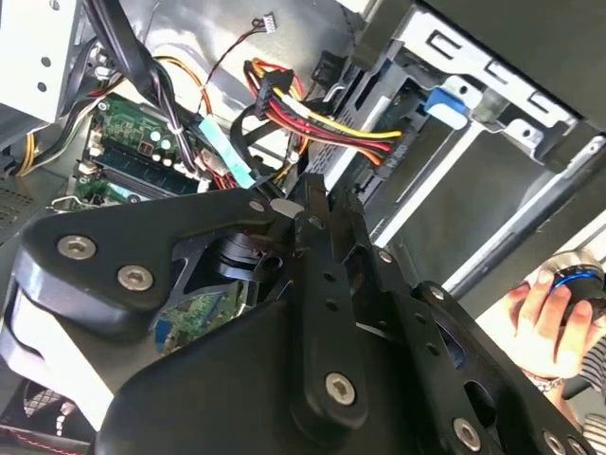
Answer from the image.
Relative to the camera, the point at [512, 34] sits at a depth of 12.1 centimetres.
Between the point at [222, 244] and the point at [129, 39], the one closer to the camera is the point at [222, 244].
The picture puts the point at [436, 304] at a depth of 11.2 centimetres.
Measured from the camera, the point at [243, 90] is 29.6 centimetres away.
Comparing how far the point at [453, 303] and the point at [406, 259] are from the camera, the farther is the point at [406, 259].
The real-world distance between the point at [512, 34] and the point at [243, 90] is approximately 21.4 centimetres.
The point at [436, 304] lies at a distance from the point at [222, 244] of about 6.5 centimetres.
